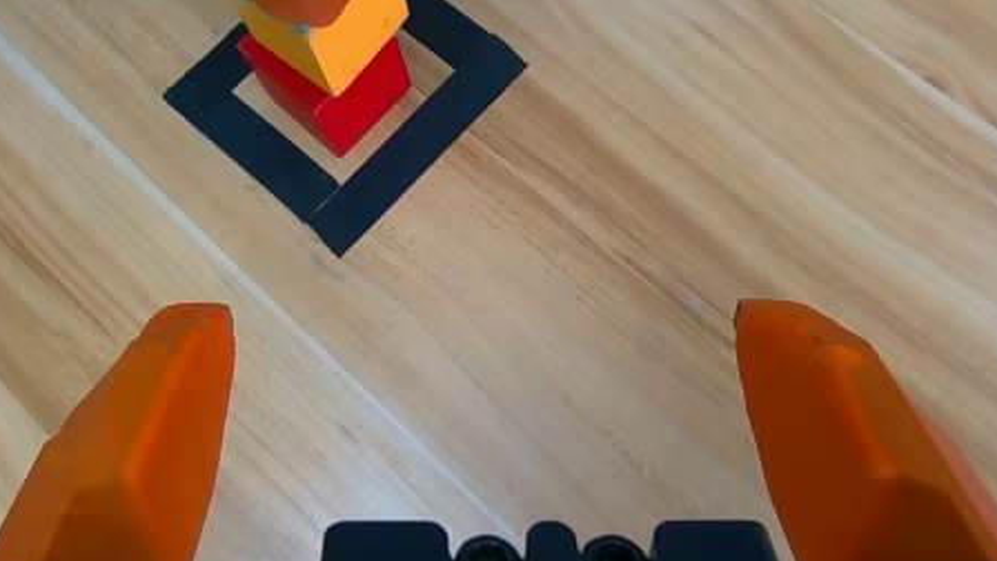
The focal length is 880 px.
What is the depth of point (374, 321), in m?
0.314
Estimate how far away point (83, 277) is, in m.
0.331
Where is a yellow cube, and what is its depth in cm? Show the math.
Pixel: (330, 54)
Edges: (275, 53), (406, 2)
Size in pixels = √((406 - 275)² + (53 - 2)²) = 141 px
Physical size ≈ 4.6 cm
Depth = focal length × physical size / size in pixels = 880 × 4.6 / 141 = 28.7 cm
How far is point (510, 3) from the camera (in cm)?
33.9
